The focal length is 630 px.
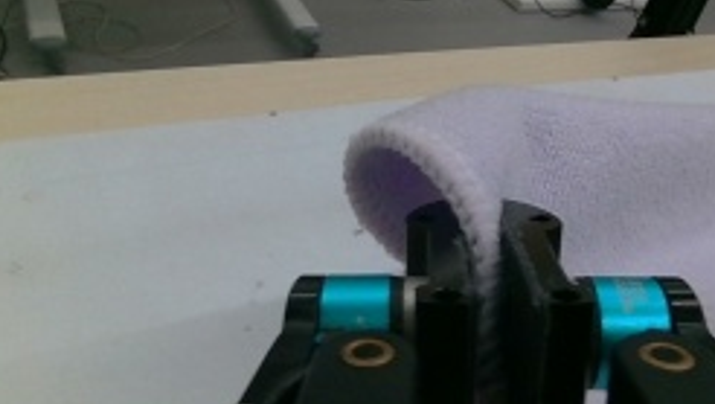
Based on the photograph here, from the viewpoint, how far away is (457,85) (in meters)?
0.327

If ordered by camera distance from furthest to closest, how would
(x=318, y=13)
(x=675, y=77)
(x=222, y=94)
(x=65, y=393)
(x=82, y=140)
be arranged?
(x=318, y=13), (x=675, y=77), (x=222, y=94), (x=82, y=140), (x=65, y=393)

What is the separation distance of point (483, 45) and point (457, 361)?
73.56 inches

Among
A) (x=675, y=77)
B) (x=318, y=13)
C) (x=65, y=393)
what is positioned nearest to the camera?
(x=65, y=393)

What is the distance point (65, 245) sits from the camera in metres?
0.204

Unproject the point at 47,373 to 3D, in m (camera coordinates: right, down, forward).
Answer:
(-0.080, 0.045, 0.170)

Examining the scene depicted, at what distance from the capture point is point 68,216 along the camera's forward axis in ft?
0.701

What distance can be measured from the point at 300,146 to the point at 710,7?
2716mm

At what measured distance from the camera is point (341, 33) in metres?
1.754

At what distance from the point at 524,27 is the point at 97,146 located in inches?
76.11

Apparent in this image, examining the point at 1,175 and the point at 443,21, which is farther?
the point at 443,21

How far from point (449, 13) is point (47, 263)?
6.269 feet

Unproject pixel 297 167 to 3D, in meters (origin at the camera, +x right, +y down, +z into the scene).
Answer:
(-0.022, -0.013, 0.250)

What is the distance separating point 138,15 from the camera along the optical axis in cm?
165.2

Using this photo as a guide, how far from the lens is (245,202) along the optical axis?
0.756 ft

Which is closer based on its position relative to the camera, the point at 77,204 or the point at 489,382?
the point at 489,382

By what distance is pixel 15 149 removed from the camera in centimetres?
23.6

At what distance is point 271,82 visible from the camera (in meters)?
0.308

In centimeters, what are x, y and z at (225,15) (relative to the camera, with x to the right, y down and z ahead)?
(-34.3, -49.0, 172.4)

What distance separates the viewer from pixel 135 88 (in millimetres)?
285

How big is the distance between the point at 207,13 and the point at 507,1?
0.992m

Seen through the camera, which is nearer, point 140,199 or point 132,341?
point 132,341

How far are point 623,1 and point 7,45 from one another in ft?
6.384
